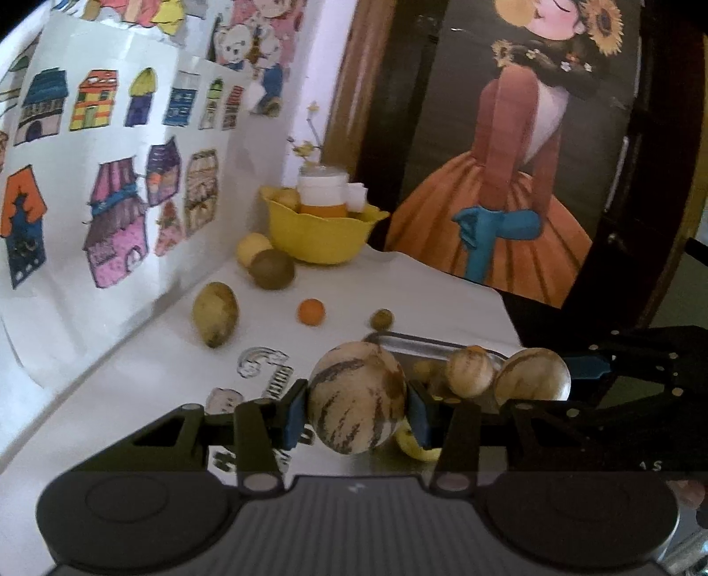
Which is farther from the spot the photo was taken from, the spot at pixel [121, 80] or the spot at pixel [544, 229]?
spot at pixel [544, 229]
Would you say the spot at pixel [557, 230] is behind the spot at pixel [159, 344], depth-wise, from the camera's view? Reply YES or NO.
YES
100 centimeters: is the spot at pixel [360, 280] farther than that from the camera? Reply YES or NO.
NO
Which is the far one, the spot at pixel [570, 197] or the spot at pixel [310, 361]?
spot at pixel [570, 197]
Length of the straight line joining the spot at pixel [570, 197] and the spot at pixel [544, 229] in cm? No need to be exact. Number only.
12
